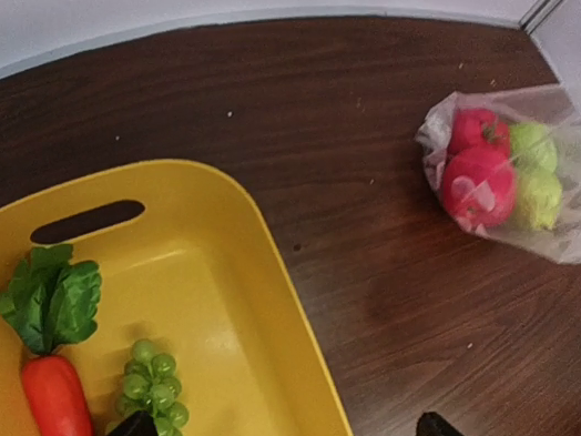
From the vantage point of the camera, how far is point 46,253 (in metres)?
0.22

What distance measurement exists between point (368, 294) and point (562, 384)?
0.29m

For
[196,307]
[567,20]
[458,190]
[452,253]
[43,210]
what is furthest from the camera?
[567,20]

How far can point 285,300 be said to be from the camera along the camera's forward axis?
19.8 centimetres

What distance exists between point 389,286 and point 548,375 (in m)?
0.24

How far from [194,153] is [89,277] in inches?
5.70

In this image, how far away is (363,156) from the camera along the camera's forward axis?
0.37 metres

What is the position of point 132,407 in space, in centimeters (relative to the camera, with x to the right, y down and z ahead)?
(-11.1, 13.2, 22.1)

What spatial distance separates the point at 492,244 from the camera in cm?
37.4

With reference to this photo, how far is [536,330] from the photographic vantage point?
352 mm

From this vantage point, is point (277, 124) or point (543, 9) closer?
point (277, 124)

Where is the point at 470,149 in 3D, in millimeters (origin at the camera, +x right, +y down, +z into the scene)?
(171, -67, 324)

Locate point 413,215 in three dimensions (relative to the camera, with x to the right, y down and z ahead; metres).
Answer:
(0.123, -0.003, 0.360)

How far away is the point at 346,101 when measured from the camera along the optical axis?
391 mm

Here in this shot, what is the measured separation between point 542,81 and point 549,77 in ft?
0.12

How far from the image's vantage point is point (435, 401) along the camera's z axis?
0.30 meters

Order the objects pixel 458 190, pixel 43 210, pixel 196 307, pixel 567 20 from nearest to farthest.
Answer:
pixel 43 210 → pixel 196 307 → pixel 458 190 → pixel 567 20

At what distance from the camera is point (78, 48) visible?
1.146 feet

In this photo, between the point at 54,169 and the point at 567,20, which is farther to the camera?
the point at 567,20

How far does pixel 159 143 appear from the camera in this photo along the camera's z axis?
0.33 metres

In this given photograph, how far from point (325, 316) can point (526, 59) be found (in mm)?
582

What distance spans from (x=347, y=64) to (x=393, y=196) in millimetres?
171

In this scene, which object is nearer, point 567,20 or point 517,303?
point 517,303
